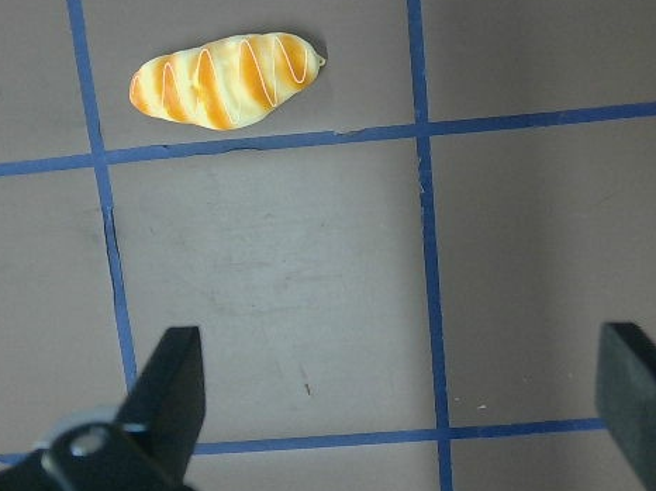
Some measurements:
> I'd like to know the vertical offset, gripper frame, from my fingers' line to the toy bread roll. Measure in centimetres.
Up by 4.3 cm
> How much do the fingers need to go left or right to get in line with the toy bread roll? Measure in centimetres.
Left by 10.5 cm
